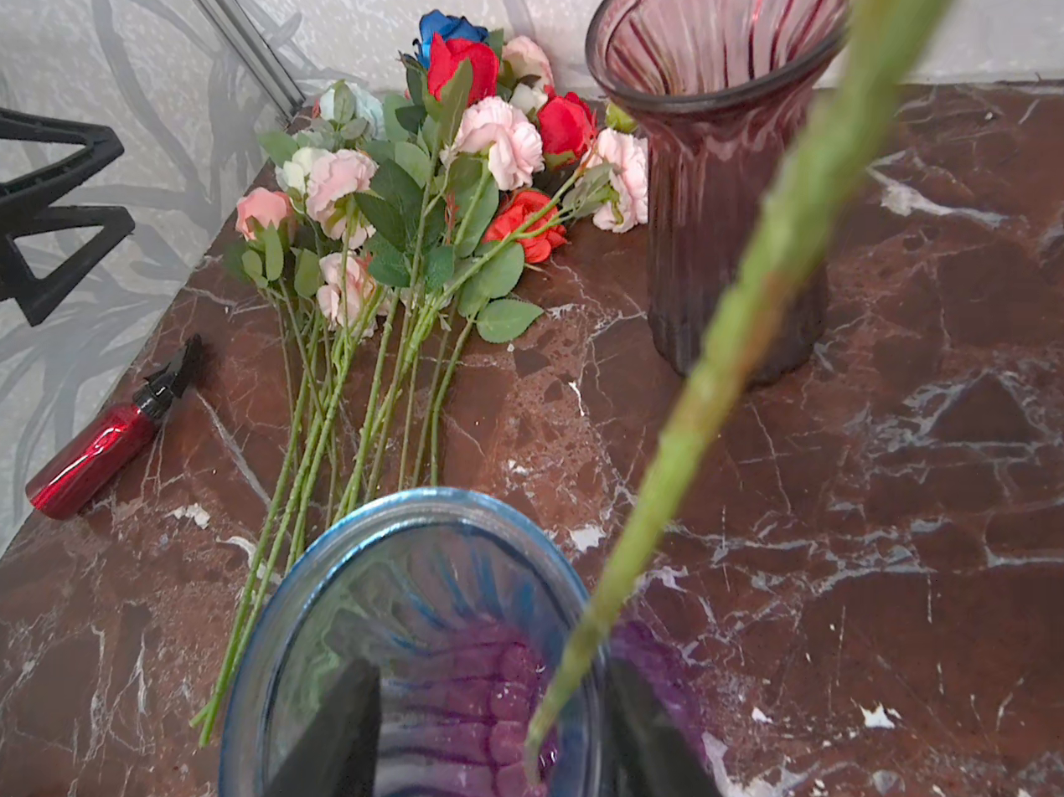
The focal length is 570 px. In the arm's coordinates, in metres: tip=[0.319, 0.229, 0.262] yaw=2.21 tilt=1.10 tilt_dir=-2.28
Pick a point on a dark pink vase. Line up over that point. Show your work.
Dark pink vase: at (718, 31)
Going straight down, the gripper lands at: (673, 735)
Gap right in the image ~ 0.090 m
Gap up in the image ~ 0.236 m
Image right, in the arm's axes = (cos(yaw), sin(yaw)) = (cos(2.21), sin(2.21)) = (-0.597, 0.803)
Image up, in the arm's axes = (-sin(yaw), cos(yaw)) = (-0.803, -0.597)
Move = gap right * image right + gap up * image up = 0.090 * (-0.597, 0.803) + 0.236 * (-0.803, -0.597) = (-0.243, -0.069) m
Goal = tip + move = (0.319, 0.229) + (-0.243, -0.069) = (0.076, 0.160) m
Distance to move = sqrt((-0.243)**2 + (-0.069)**2) = 0.253 m
Lined up already (within 0.02 m)? 0.253 >= 0.02, so no
